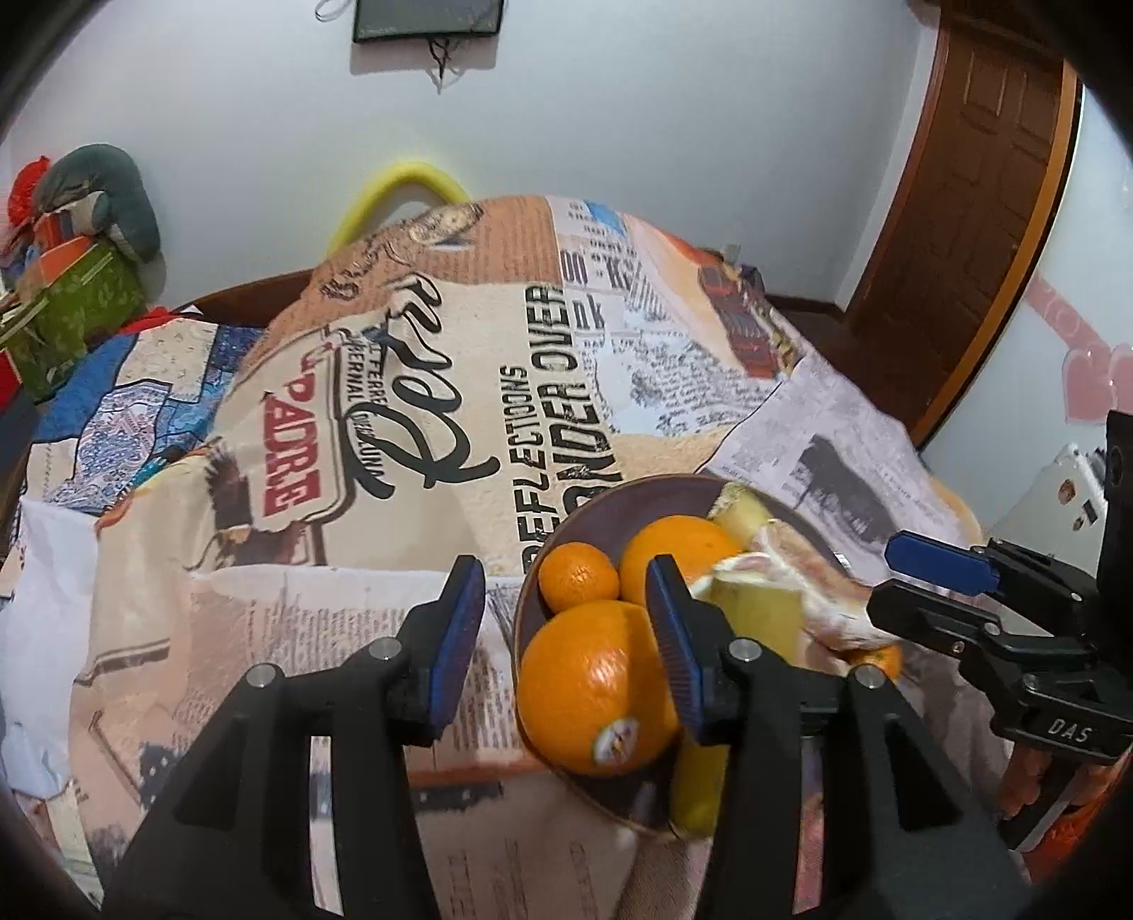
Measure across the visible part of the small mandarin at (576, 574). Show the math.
True span ≈ 3.4 cm
Edges: (538, 585), (614, 565)
Span in pixels = sqrt((614 - 538)^2 + (585 - 565)^2) = 79 px
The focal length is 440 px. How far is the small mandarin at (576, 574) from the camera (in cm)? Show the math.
Distance = focal length * true span / span in pixels = 440 * 3.4 / 79 = 18.9 cm
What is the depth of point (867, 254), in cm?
164.6
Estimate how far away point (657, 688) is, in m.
0.12
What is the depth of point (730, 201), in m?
1.40
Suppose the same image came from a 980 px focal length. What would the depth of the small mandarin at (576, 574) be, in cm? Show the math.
Distance = focal length * true span / span in pixels = 980 * 3.4 / 79 = 42.2 cm
